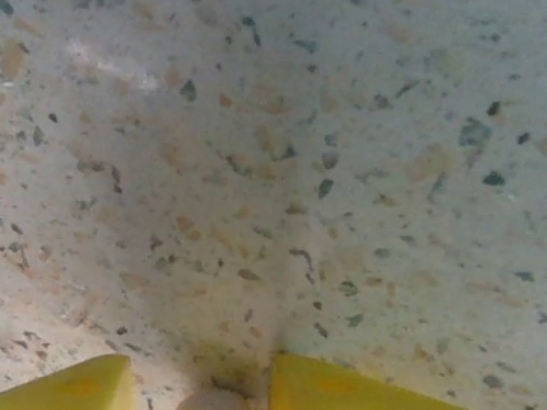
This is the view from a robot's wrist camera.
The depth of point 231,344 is 95 millimetres.
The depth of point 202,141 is 75 millimetres.
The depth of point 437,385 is 91 millimetres.
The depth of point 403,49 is 65 millimetres.
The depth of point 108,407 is 73 millimetres.
